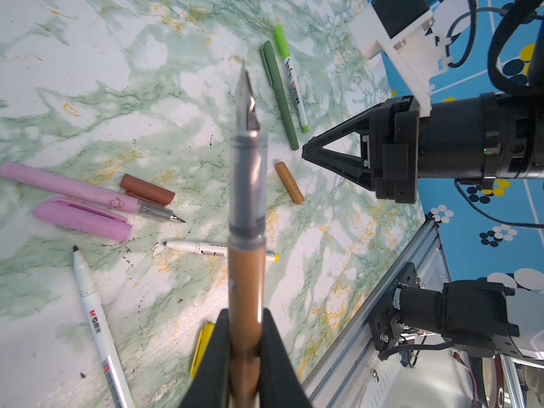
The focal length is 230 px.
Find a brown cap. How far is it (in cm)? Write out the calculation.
Pixel: (146, 190)
Edges: (121, 181), (171, 201)
Size in pixels = √((171 - 121)² + (201 - 181)²) = 54 px
True size ≈ 4.1 cm
Distance from the camera = focal length · true size / size in pixels = 230 · 4.1 / 54 = 17.5 cm
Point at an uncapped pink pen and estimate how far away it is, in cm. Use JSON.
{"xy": [69, 187], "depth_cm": 15.6}
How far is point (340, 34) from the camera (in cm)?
44.4
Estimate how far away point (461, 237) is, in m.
0.577
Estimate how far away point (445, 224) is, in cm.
59.4
